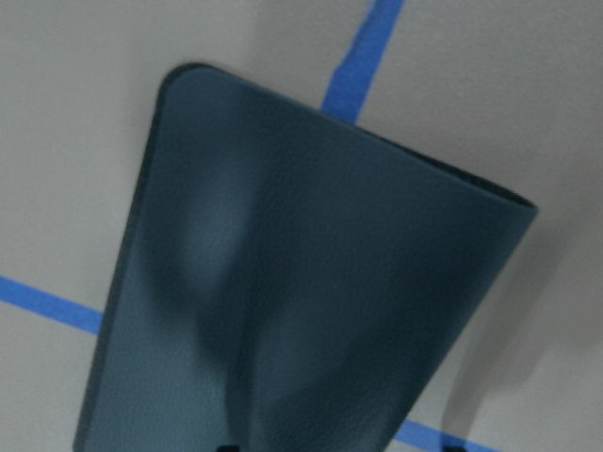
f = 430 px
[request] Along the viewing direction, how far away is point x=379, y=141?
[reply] Approximately 113 millimetres.
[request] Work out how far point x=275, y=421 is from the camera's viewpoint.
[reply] Approximately 139 millimetres.
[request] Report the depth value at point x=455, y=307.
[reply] Approximately 121 millimetres.
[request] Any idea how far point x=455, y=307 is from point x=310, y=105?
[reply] Approximately 69 millimetres.
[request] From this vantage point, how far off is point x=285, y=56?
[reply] Approximately 114 millimetres.
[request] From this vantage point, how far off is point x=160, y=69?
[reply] Approximately 119 millimetres.
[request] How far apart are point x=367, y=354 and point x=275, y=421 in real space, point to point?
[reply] Approximately 39 millimetres.
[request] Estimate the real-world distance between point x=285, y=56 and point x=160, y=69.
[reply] Approximately 35 millimetres.
